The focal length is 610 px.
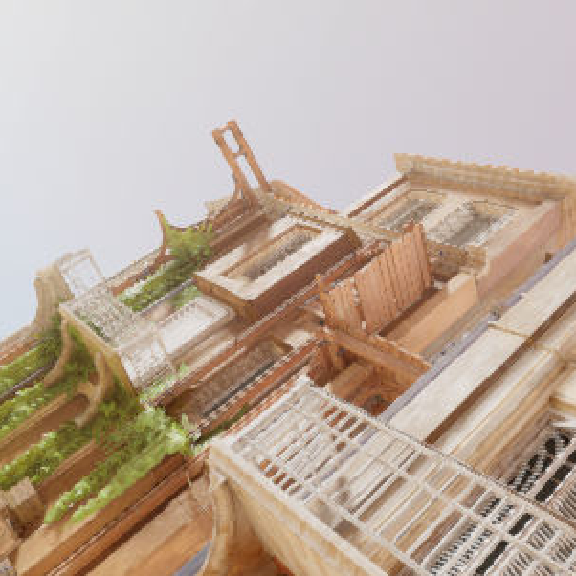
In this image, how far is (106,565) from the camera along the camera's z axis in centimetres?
1120

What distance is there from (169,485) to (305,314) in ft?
19.8

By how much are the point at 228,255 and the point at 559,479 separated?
1332cm

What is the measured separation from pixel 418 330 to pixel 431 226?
15.0ft

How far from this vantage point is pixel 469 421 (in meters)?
7.23

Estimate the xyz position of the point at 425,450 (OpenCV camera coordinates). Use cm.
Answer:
(106, 128, 527)

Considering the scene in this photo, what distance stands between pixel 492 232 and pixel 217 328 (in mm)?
7952

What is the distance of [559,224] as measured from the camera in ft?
57.8

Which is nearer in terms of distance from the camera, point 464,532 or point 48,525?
point 464,532

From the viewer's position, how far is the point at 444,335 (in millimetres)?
15796

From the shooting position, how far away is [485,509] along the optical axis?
6.80 m

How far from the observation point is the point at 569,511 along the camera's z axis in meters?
6.56

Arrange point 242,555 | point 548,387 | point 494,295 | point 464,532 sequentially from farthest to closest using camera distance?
point 494,295 > point 548,387 > point 464,532 > point 242,555

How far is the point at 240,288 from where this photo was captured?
17.3m

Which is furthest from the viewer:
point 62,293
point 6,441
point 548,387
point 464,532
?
point 62,293

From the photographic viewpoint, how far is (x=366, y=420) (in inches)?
227

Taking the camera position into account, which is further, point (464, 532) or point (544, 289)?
point (544, 289)

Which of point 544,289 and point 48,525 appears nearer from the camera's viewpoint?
point 544,289

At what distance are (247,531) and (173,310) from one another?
1275cm

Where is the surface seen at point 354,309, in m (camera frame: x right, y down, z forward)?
(1.44, 0.42, 14.49)

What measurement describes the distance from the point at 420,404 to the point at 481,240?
10710 millimetres

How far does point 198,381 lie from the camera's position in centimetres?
1519

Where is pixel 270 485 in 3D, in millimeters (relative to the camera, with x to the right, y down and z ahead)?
(-184, 1621, 5326)
